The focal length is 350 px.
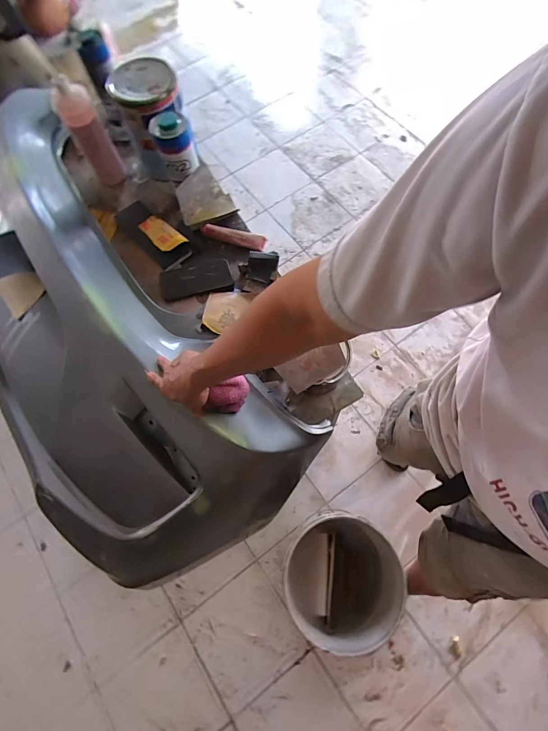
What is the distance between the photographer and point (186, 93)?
192.2 centimetres

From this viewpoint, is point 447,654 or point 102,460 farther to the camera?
point 447,654

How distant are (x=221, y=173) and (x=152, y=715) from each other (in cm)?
212.8

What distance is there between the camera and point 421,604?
112.7cm

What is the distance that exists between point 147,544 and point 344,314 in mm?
612

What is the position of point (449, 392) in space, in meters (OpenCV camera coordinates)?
(0.256, 0.040, 0.516)

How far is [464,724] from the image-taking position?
1.00 m

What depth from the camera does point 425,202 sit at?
193mm

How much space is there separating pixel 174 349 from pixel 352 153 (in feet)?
5.33

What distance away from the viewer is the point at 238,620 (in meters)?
1.13

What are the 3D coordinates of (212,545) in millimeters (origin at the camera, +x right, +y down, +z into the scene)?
(-133, 387, 761)

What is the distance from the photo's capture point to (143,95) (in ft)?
2.63

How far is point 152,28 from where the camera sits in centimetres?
209.0

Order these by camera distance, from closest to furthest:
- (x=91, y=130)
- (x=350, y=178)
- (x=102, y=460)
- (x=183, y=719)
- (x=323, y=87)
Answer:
(x=102, y=460) → (x=91, y=130) → (x=183, y=719) → (x=350, y=178) → (x=323, y=87)

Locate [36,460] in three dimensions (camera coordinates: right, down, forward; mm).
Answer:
(-468, 188, 697)

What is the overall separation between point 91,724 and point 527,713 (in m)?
1.26

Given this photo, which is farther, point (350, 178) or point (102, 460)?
point (350, 178)

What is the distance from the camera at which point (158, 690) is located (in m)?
1.06

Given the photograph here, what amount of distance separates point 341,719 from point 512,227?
1.40 meters

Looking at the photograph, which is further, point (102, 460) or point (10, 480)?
point (10, 480)

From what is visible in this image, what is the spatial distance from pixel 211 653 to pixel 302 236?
1.62 m

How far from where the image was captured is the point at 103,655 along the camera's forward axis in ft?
3.61

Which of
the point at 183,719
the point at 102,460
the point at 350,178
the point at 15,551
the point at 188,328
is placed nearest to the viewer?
the point at 102,460
